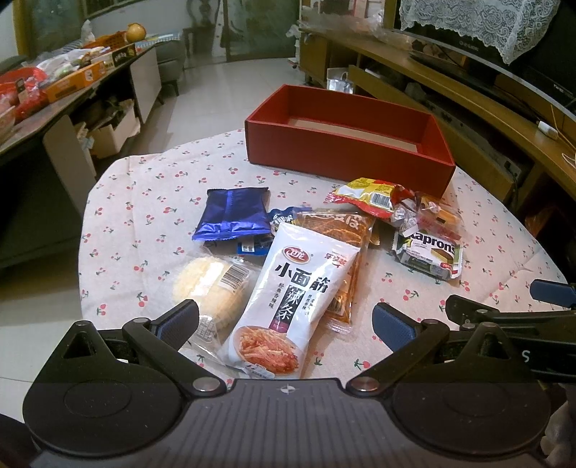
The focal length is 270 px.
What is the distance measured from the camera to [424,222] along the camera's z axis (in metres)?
0.276

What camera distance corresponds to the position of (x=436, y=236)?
0.278 meters

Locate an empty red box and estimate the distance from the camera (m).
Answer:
(360, 151), 0.320 m

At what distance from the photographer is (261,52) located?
2.162 metres

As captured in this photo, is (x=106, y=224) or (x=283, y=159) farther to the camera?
(x=283, y=159)

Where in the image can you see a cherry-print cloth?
[144,223]

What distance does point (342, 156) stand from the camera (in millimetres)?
334

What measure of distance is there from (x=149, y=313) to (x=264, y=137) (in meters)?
0.259

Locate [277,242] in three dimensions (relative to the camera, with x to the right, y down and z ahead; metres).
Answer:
(-0.010, 0.000, 0.230)

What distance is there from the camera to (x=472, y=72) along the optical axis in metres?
0.564

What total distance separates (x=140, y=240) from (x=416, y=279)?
31.2 centimetres

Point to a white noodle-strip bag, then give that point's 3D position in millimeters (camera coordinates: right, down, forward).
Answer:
[299, 288], at (9, 36, 210)

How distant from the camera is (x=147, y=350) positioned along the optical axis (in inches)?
2.76

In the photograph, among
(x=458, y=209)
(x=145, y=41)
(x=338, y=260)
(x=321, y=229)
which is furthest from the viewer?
(x=145, y=41)

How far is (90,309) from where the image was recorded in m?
0.211

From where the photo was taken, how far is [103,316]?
8.18 inches

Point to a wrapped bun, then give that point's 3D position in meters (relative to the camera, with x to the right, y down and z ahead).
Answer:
(212, 284), at (-0.059, 0.033, 0.204)

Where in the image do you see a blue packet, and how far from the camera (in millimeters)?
[232,212], 281 millimeters

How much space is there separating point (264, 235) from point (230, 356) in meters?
0.130

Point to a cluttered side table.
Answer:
(54, 86)

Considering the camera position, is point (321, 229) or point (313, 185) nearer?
point (321, 229)

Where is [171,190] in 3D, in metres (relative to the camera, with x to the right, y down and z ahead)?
(-0.160, -0.072, 0.341)

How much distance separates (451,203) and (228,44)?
106.07 inches
